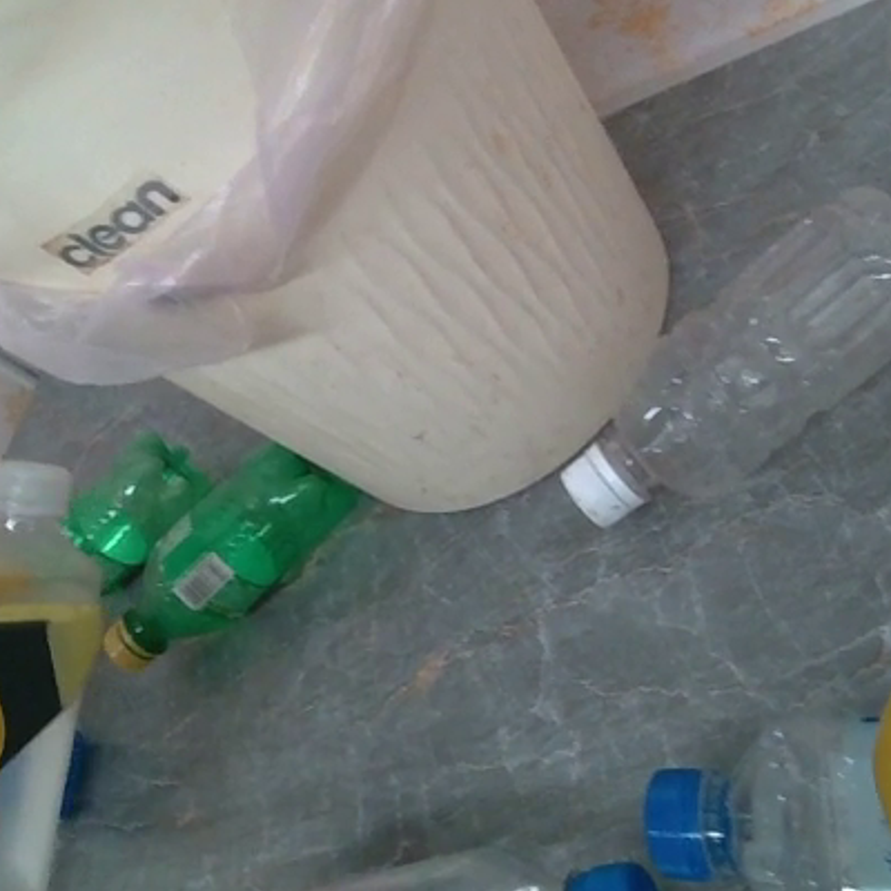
Query: If the yellow cap seen at (x=121, y=647) were moved to the opposite side of the gripper, would it then be to the right of the gripper from the camera's view?
Result: yes
Query: Drag the green bottle seen at (x=243, y=544) horizontally toward the nearest side edge of the frame. Which of its sides is at the back, left or right?
Result: right
Query: If the gripper swept sideways toward the green bottle seen at (x=243, y=544), which of its sides, right or left, would the gripper reach last, as seen from the camera?
Result: left
